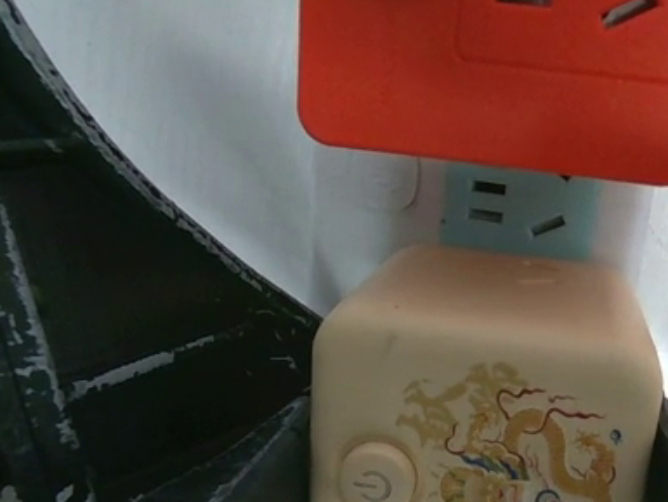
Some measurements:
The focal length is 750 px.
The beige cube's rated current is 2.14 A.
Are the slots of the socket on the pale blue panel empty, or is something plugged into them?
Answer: The slots that can be seen on the pale blue panel are empty.
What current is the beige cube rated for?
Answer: The beige cube is rated for 2.14 A.
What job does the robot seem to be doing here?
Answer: Possibly plugging in or unplugging an adapter.
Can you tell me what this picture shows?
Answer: A close-up of a beige cube-shaped device with a golden dragon design and a round power button, in front of a socket panel, with a red socketed object above and a scuffed dark part at the left.
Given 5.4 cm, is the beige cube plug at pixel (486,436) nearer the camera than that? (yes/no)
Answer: No
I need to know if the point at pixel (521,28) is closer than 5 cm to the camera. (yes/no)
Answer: No
